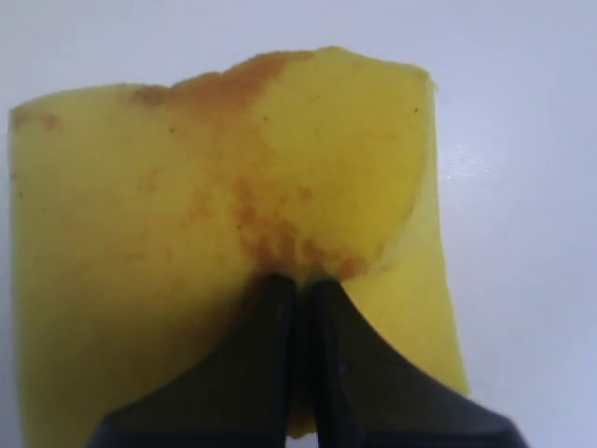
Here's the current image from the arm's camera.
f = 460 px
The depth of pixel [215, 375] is 7 centimetres.
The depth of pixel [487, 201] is 17 centimetres.
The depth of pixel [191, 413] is 6 centimetres.
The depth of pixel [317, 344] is 9 centimetres.
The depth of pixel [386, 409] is 6 centimetres.
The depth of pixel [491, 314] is 16 centimetres.
